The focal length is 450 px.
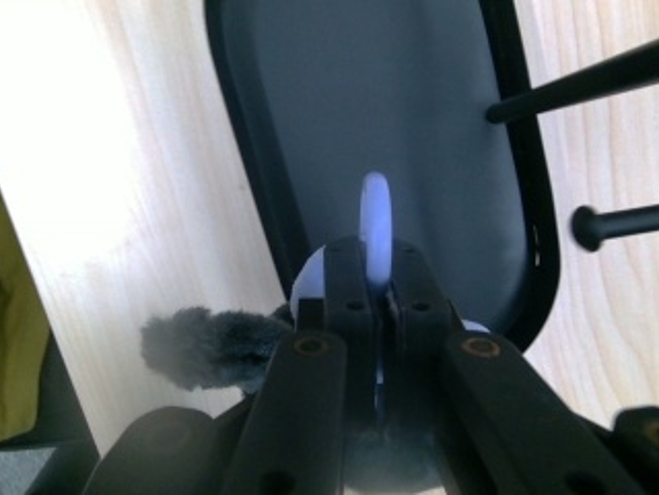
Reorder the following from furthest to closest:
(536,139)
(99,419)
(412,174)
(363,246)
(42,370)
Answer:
(42,370)
(99,419)
(412,174)
(536,139)
(363,246)

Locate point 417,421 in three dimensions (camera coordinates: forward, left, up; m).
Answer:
(0.082, -0.016, -0.032)

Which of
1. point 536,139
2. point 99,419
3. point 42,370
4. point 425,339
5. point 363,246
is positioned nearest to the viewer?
point 425,339

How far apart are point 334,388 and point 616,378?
0.983 feet

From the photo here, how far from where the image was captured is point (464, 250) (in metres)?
0.271

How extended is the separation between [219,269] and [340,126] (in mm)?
115

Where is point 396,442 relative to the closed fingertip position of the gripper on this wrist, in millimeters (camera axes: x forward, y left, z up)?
(-31, -4, -27)

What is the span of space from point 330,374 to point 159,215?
239 millimetres

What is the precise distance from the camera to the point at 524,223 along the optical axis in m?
0.265

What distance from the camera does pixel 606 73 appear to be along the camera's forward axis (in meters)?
0.145

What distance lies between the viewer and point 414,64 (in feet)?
0.824

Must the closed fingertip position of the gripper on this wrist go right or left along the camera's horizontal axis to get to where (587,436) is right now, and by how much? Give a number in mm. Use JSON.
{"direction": "right", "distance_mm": 23}

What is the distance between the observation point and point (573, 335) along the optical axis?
284mm

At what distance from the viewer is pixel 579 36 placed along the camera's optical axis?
249mm

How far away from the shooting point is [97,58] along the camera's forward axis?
0.259 m

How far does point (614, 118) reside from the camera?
0.843 feet

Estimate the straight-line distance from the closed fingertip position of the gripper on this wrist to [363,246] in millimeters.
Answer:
9

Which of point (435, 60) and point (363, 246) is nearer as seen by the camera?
point (363, 246)

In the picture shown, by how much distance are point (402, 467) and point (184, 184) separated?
9.08 inches

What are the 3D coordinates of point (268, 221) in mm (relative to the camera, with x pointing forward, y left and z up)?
(273, 37, 16)

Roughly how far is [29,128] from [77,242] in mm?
73

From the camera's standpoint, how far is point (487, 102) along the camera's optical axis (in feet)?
0.829

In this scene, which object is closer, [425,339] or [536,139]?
[425,339]

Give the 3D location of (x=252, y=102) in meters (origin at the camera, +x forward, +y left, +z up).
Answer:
(0.259, 0.045, 0.084)

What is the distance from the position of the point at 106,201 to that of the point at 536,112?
0.246 metres

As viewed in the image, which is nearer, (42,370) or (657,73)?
(657,73)

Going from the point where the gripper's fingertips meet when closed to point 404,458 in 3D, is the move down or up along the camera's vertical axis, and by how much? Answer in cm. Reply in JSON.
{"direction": "down", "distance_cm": 3.0}
